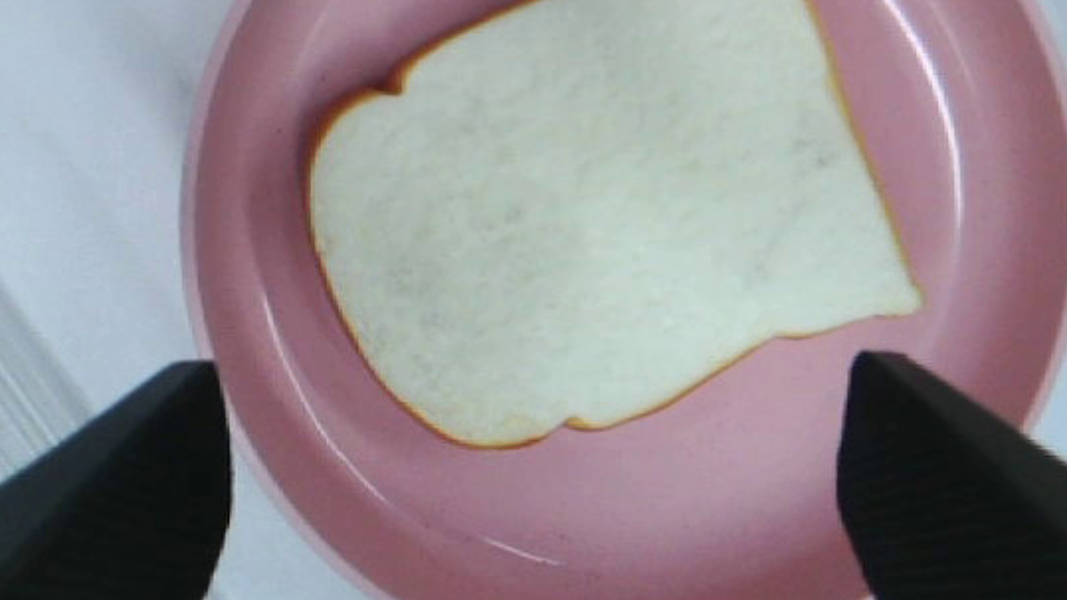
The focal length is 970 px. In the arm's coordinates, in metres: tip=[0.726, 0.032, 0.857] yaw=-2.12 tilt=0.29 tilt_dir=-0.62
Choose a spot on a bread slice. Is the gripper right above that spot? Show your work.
Bread slice: at (608, 191)
Going straight down, the gripper lands at: (513, 274)
Offset right in the image ≈ 0.021 m
Offset up in the image ≈ 0.019 m
Image right, in the arm's axes = (cos(yaw), sin(yaw)) = (cos(-2.12), sin(-2.12)) = (-0.522, -0.853)
Image up, in the arm's axes = (-sin(yaw), cos(yaw)) = (0.853, -0.522)
Move = offset right × image right + offset up × image up = 0.021 × (-0.522, -0.853) + 0.019 × (0.853, -0.522) = (0.005, -0.028) m
Goal = tip + move = (0.726, 0.032) + (0.005, -0.028) = (0.731, 0.004) m
Length of the move = √(0.005² + (-0.028)²) = 0.028 m
Lined up (within 0.02 m)? 0.028 ≥ 0.02, so no
